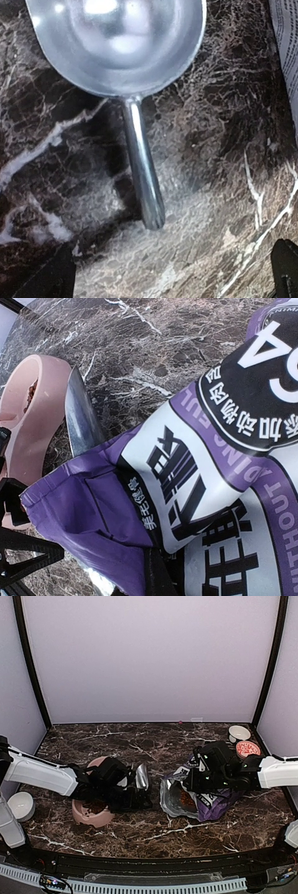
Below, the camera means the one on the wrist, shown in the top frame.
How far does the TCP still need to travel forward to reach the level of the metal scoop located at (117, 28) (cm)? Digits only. 4.7
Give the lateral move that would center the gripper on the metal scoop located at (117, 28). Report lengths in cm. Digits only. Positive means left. 2.5
